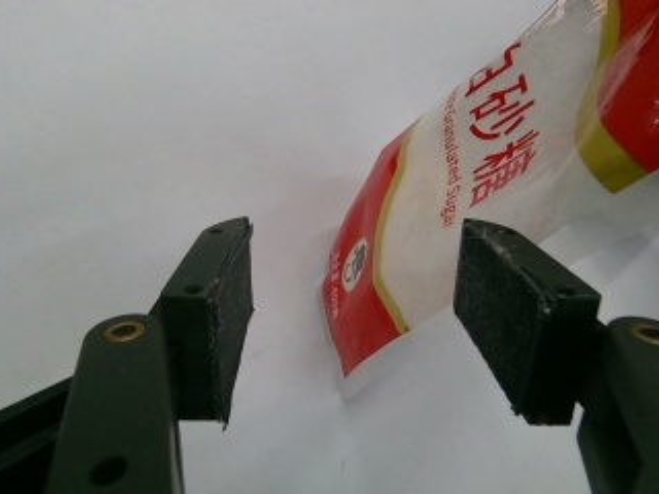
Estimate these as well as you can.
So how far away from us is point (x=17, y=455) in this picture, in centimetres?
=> 6.0 centimetres
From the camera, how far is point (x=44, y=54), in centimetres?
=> 21.4 centimetres
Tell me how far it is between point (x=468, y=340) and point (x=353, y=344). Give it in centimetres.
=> 9.4 centimetres
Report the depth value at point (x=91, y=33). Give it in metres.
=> 0.232 metres
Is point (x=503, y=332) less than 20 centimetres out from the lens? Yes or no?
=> yes
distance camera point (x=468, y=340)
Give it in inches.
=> 9.1 inches
